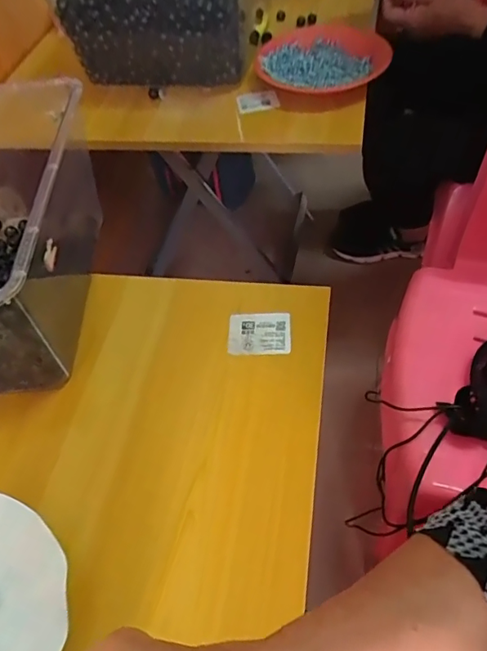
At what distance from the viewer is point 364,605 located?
23.4 cm

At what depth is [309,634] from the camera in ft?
0.708

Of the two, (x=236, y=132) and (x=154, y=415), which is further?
(x=236, y=132)

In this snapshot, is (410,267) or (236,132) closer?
(236,132)

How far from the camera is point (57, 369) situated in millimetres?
446

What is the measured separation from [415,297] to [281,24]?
0.540 meters

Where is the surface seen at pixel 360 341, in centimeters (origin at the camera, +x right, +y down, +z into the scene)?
(24.2, 3.4, 101.0)

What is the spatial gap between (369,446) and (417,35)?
69.2cm

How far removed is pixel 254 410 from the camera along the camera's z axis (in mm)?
425

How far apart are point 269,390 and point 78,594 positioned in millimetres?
219

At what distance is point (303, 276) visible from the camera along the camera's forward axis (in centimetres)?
117.5

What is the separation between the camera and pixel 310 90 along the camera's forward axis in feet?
2.268

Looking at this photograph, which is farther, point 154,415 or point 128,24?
point 128,24

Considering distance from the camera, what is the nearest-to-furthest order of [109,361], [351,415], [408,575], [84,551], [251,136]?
1. [408,575]
2. [84,551]
3. [109,361]
4. [251,136]
5. [351,415]

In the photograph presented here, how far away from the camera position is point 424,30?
2.561ft

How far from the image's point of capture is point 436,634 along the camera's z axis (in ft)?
0.752

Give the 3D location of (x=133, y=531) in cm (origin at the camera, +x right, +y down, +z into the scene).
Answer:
(-8.6, 16.1, 37.9)

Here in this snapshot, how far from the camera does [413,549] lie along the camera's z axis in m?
0.272

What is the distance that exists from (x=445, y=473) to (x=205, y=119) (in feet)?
2.130

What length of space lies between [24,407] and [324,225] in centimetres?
102.4

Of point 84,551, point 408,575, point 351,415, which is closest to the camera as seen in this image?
point 408,575

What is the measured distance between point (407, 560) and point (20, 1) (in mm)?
1029

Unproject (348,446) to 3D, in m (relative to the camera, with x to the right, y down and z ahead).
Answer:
(0.197, 0.227, 0.906)
